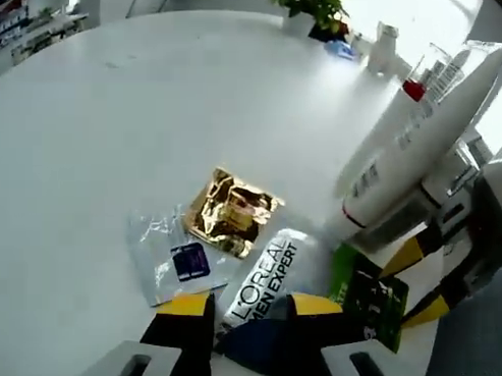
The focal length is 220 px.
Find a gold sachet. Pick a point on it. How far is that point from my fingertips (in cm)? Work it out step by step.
Where the fingertips would meet: at (237, 285), depth ≈ 12.4 cm
Gold sachet: at (228, 214), depth ≈ 15.6 cm
Ahead = object depth - fingertip depth = 15.6 - 12.4 = 3.2 cm
Right of the fingertips ≈ -0.7 cm
Down from the fingertips ≈ -4.1 cm
Distance = √(ahead² + right² + down²) = √(3.2² + (-0.7)² + (-4.1)²) = 5.2 cm
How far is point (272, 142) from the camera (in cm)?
21.5
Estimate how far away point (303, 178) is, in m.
0.194
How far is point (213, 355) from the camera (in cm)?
10.2
